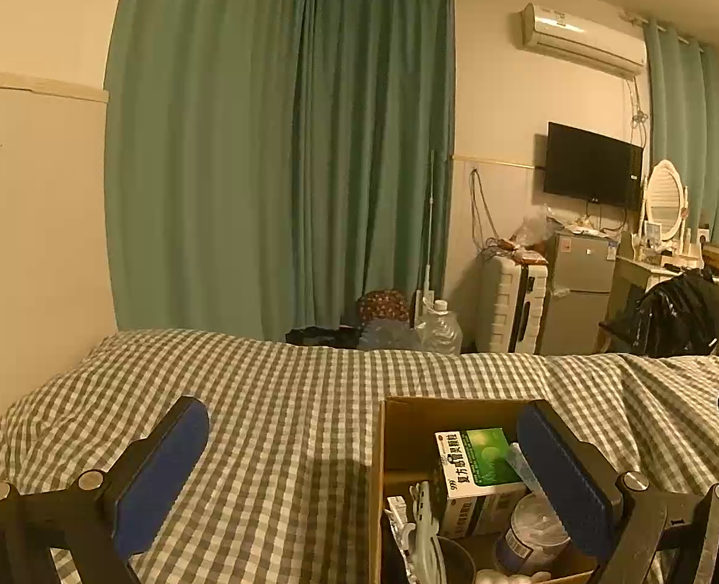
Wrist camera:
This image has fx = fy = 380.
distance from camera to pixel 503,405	0.37m
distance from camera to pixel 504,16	1.80m
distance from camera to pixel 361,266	2.36m
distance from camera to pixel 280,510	0.34m
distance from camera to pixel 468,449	0.35m
